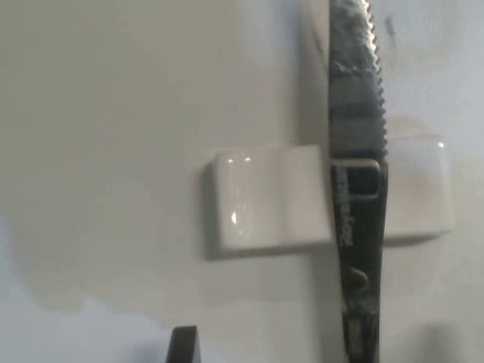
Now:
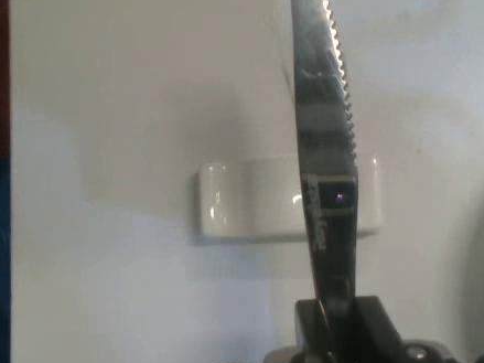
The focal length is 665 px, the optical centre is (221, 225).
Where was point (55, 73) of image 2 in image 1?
[19, 41]
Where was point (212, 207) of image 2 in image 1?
[233, 209]
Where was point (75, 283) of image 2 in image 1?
[56, 311]
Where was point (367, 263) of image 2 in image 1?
[430, 271]
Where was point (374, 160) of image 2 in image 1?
[440, 143]
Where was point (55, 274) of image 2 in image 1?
[29, 301]
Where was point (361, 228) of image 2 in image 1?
[427, 229]
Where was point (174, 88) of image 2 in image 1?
[176, 58]
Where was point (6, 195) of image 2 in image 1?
out of view
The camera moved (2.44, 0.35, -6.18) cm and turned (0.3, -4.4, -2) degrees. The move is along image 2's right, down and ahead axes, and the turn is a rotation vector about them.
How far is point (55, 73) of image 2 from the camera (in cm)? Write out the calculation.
In image 1: (19, 41)
Lens distortion: small
With the camera's turn undone = (19, 41) rotated by (-0.3, 4.4, 2) degrees = (80, 42)
Parallax in y = 42 - 73 = -31 px
Pixels from centre = 42 - 225 = -183 px
Depth = (focal length * move down - pixels from centre * move ahead) / parallax = (665 * 0.35 - (-183) * (-6.18)) / (-31) = (232.75 - 1130.94) / (-31) = -898.19 / (-31) = 29.0 cm
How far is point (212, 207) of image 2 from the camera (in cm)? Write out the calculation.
In image 1: (233, 209)
Lens distortion: small
With the camera's turn undone = (233, 209) rotated by (-0.3, 4.4, 2) degrees = (285, 214)
Parallax in x = 285 - 212 = 73 px
Pixels from centre = 285 - 221 = 64 px
Depth = (focal length * move right - pixels from centre * move ahead) / parallax = (665 * 2.44 - 64 * (-6.18)) / 73 = (1622.6 - (-395.52)) / 73 = 2018.12 / 73 = 27.6 cm
